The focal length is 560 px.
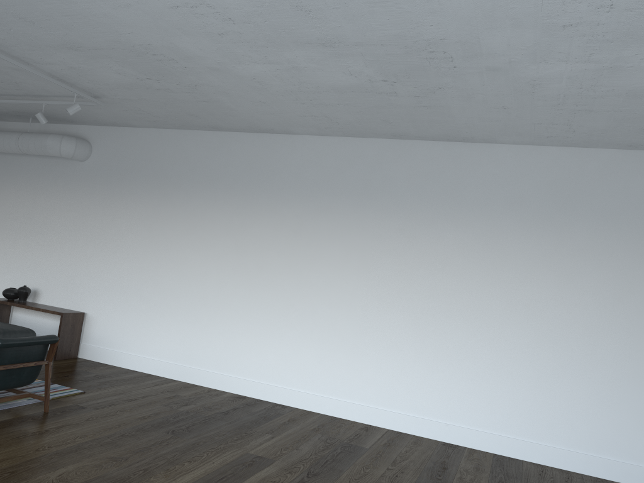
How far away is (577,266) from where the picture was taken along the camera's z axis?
18.5 feet

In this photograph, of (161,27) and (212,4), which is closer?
(212,4)

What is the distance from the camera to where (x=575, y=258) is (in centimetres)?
564

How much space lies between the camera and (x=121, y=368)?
287 inches

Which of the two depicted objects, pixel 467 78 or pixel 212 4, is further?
pixel 467 78

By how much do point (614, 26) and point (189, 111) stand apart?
14.9 ft

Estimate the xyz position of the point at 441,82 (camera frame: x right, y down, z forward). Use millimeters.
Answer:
(963, -1276, 4481)

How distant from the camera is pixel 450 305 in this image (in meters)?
6.01

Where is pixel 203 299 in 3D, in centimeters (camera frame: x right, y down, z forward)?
(-150, 73, 704)

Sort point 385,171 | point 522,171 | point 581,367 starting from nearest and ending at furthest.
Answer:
1. point 581,367
2. point 522,171
3. point 385,171

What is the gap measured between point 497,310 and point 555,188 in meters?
1.40

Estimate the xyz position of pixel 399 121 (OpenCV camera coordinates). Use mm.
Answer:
(788, -1226, 5708)

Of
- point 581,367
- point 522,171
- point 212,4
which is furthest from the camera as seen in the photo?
point 522,171

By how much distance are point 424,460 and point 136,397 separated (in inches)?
120

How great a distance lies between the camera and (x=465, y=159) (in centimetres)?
612

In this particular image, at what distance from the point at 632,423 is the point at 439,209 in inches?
110

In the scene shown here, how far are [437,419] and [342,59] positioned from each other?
3833 millimetres

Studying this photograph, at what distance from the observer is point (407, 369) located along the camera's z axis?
6.09m

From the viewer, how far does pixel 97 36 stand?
14.8 ft

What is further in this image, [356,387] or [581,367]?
[356,387]

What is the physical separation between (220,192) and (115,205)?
164cm

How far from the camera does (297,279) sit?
21.8 ft

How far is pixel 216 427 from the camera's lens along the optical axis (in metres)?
5.27
